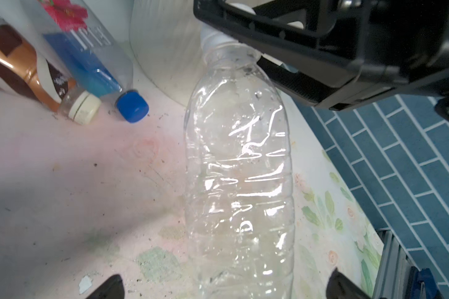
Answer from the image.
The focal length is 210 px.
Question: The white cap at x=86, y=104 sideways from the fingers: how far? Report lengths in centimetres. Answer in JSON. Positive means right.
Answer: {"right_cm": -13.9}

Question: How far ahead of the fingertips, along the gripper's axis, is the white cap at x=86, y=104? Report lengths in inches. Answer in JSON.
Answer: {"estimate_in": 6.2}

